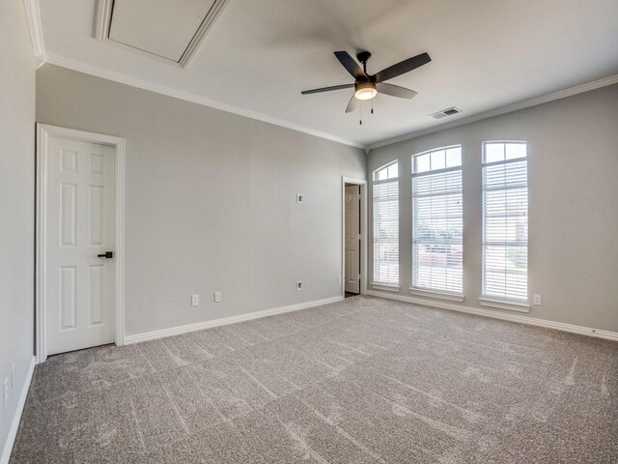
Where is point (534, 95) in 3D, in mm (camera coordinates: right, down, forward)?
(2818, -1707, 3777)

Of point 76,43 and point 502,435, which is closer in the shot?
point 502,435

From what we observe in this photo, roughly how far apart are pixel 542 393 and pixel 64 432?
3272mm

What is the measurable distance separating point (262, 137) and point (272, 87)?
3.16 ft

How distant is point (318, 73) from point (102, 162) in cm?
247

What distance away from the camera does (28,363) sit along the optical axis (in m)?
2.40

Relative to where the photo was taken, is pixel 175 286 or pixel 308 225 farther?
pixel 308 225

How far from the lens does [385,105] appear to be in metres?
4.02

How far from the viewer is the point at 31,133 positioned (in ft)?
8.47

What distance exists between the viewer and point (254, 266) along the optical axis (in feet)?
14.1

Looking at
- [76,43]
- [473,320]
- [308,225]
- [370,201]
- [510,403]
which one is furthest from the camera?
[370,201]

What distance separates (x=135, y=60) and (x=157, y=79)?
378mm

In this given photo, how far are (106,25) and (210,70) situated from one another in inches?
36.4

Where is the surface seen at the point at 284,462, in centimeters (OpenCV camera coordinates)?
(-13, 122, 160)

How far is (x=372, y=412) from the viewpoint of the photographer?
205 centimetres

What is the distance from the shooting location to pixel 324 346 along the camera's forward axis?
323 cm

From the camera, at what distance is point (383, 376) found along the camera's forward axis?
8.39 feet

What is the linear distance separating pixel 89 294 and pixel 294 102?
3.23m

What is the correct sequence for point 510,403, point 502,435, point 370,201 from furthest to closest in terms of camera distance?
point 370,201 > point 510,403 > point 502,435

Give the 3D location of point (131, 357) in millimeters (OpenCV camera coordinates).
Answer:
(-1711, 1207, 2918)

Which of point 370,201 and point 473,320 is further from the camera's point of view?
point 370,201

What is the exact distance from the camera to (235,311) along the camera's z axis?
13.4 ft

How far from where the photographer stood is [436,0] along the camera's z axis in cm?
221
